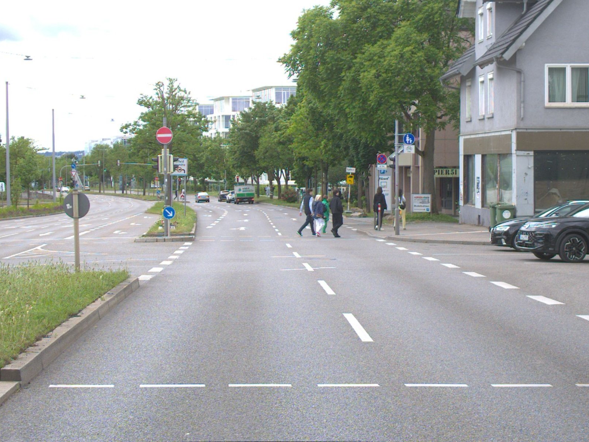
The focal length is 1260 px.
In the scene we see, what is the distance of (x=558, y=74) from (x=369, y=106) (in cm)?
1739

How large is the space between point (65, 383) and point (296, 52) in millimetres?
54171

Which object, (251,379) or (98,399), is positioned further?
(251,379)

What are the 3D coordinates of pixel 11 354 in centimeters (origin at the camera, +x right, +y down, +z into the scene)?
(-230, 108, 1021)

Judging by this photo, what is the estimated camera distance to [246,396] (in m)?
9.73

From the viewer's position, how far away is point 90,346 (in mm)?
12499

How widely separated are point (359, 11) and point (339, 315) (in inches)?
1817

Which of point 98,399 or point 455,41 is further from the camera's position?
point 455,41

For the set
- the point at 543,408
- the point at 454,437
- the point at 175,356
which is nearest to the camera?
the point at 454,437

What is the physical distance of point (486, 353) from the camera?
1241 cm

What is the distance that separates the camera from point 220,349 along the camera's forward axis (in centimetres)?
1246

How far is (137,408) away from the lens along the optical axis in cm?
912

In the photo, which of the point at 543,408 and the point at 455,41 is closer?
the point at 543,408

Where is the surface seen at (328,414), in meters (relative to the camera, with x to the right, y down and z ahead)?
(0.24, 1.34, 8.83)

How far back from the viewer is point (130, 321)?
48.6 ft

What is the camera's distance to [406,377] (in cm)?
1078

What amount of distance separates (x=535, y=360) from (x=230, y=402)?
372 centimetres

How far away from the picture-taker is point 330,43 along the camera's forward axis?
2401 inches

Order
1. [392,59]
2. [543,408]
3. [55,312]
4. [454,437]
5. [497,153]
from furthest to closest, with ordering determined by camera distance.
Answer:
[392,59]
[497,153]
[55,312]
[543,408]
[454,437]

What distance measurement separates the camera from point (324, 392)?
9899mm

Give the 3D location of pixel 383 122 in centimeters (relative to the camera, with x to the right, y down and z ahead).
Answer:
(433, -477, 6165)

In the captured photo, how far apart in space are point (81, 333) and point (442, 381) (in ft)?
13.2

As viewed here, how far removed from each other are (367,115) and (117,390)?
51.1m
